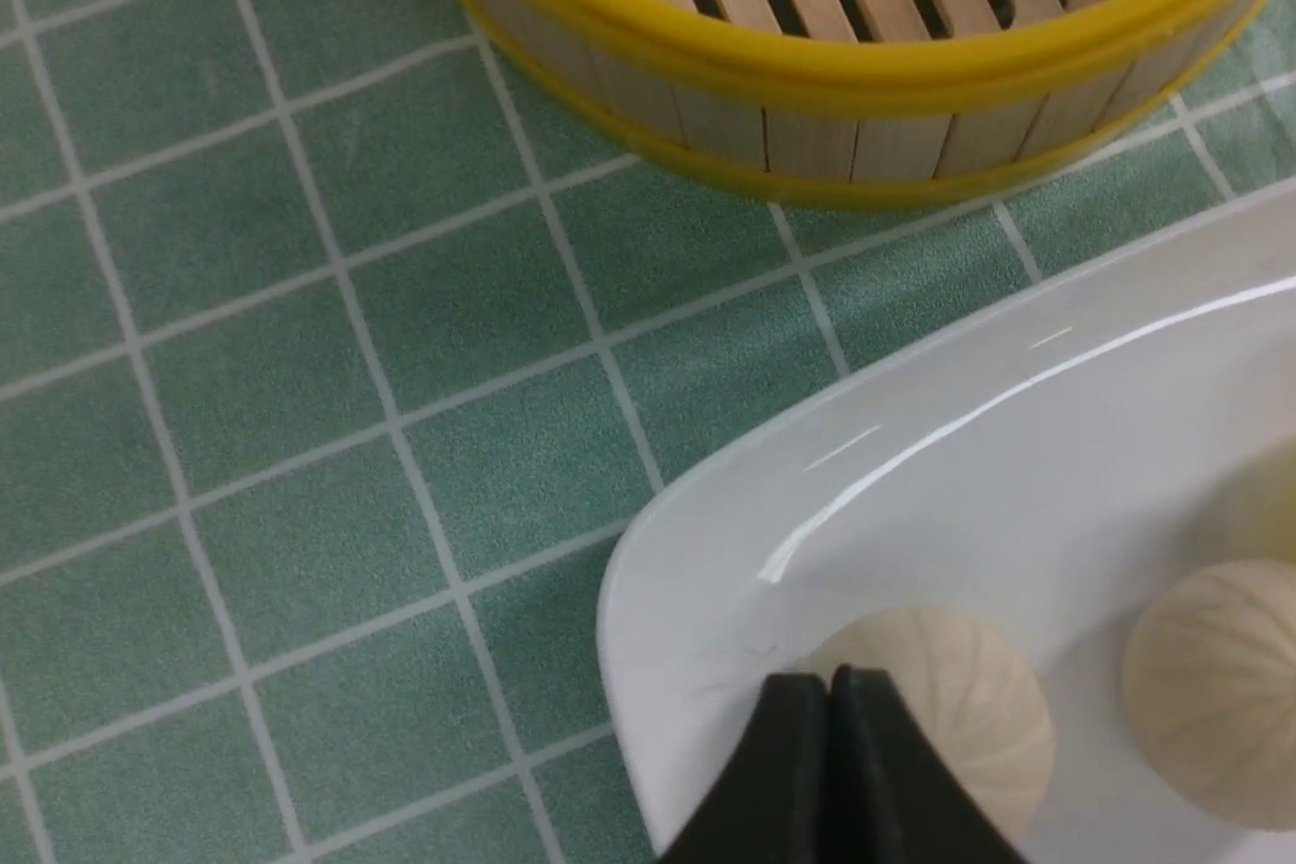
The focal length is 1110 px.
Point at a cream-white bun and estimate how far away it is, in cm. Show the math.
Location: (980, 701)
Opposite edges: (858, 622), (1052, 774)
Apparent span = √((1052 − 858)² + (774 − 622)²) = 246 px
True span ≈ 4.7 cm
Distance from the camera = focal length × true span / apparent span = 1110 × 4.7 / 246 = 21.2 cm
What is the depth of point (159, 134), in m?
0.26
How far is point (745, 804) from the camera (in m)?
0.09
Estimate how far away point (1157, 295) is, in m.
0.24
